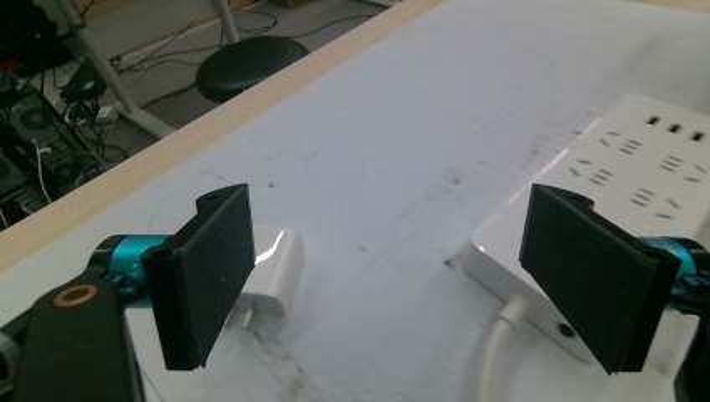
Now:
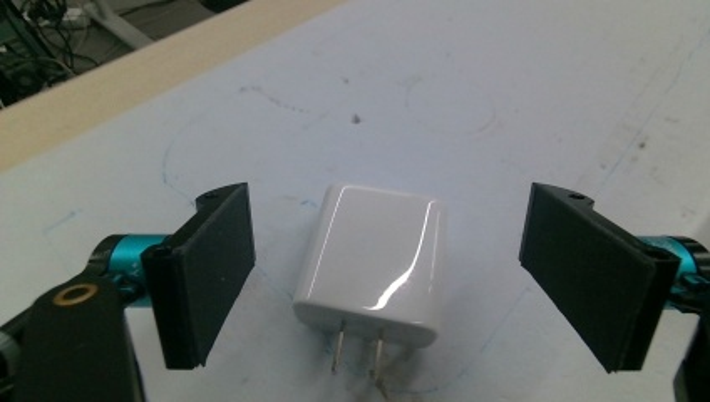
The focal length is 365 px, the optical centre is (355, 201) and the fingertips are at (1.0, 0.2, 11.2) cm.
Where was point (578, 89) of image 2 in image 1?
[423, 147]
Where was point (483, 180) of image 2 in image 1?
[344, 215]
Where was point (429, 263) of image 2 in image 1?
[277, 263]
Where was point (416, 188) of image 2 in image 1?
[298, 224]
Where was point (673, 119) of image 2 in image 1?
[483, 161]
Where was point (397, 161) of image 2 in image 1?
[292, 209]
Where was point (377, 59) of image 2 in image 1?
[292, 142]
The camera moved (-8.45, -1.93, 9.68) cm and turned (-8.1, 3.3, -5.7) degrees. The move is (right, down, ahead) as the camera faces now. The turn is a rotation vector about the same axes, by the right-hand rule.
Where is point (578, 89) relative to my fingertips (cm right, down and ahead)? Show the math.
Same point in image 1: (423, 147)
Lens distortion: small
With the camera's turn undone = (423, 147) rotated by (8.1, -3.3, 5.7) degrees = (411, 100)
Shift in x = 411 - 578 = -167 px
Pixels from centre = 411 - 355 = 56 px
Depth = (focal length * move right - pixels from centre * move ahead) / shift = (365 * (-8.45) - 56 * 9.68) / (-167) = (-3084.25 - 542.08) / (-167) = -3626.33 / (-167) = 21.7 cm
Right of the camera = (x - centre x) * depth / focal length = (578 - 355) * 21.7 / 365 = 13.3 cm
Down from the camera = (y - centre y) * depth / focal length = (89 - 201) * 21.7 / 365 = -6.7 cm
From the fingertips = (right, down, depth) - fingertips = (13.3, -6.7, 21.7) - (1.0, 0.2, 11.2) = (12.3, -6.9, 10.5) cm
Between the fingers? no
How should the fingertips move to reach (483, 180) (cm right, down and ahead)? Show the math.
Same point in image 1: (344, 215)
Lens distortion: small
With the camera's turn undone = (344, 215) rotated by (8.1, -3.3, 5.7) degrees = (324, 161)
Shift in x = 324 - 483 = -159 px
Pixels from centre = 324 - 355 = -31 px
Depth = (focal length * move right - pixels from centre * move ahead) / shift = (365 * (-8.45) - (-31) * 9.68) / (-159) = (-3084.25 - (-300.08)) / (-159) = -2784.17 / (-159) = 17.5 cm
Right of the camera = (x - centre x) * depth / focal length = (483 - 355) * 17.5 / 365 = 6.1 cm
Down from the camera = (y - centre y) * depth / focal length = (180 - 201) * 17.5 / 365 = -1.0 cm
From the fingertips = (right, down, depth) - fingertips = (6.1, -1.0, 17.5) - (1.0, 0.2, 11.2) = (5.1, -1.2, 6.3) cm
Between the fingers? no
